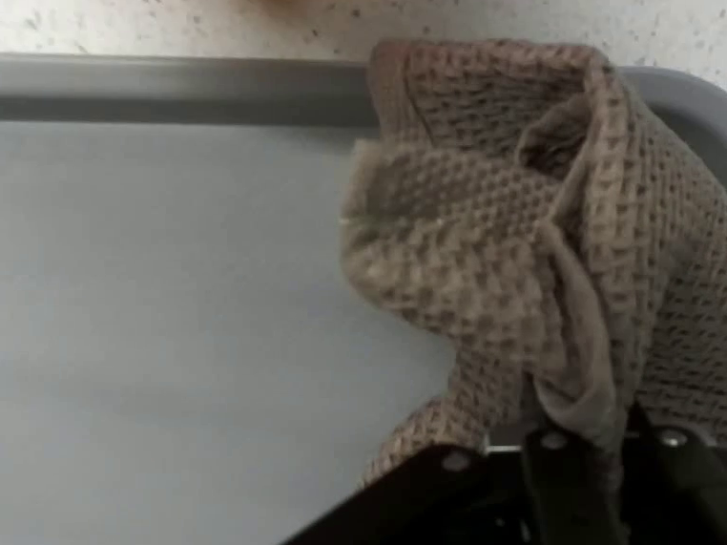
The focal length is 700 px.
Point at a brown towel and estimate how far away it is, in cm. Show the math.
Pixel: (669, 247)
Endpoints: (588, 437), (592, 47)
Apparent span = sqrt((592 - 588)^2 + (437 - 47)^2) = 390 px
Physical span ≈ 7.6 cm
Depth = focal length * physical span / apparent span = 700 * 7.6 / 390 = 13.6 cm
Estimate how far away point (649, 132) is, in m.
0.132
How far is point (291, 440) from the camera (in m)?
0.266
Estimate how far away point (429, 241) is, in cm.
14.1
